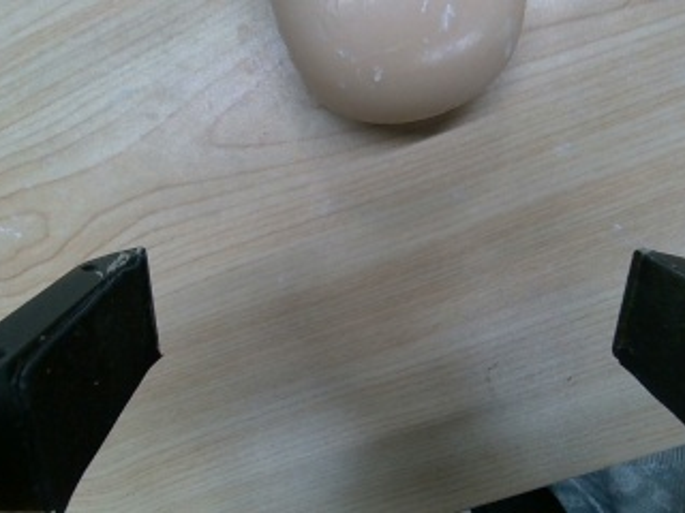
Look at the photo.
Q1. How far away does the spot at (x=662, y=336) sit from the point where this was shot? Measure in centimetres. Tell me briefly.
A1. The camera sees the spot at (x=662, y=336) at a depth of 8.1 centimetres.

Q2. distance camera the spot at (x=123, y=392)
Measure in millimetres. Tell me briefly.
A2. The spot at (x=123, y=392) lies at roughly 80 millimetres from the camera.

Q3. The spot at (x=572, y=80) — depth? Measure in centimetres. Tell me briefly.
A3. The spot at (x=572, y=80) is at a depth of 11.8 centimetres.

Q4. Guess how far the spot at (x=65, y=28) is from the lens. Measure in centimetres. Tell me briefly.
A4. From where the picture was taken, the spot at (x=65, y=28) is about 12.4 centimetres away.

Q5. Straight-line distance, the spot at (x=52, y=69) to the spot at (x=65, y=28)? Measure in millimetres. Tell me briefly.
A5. As the crow flies, the spot at (x=52, y=69) to the spot at (x=65, y=28) is 11 millimetres.

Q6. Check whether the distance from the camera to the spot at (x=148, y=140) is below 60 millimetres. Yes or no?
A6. no

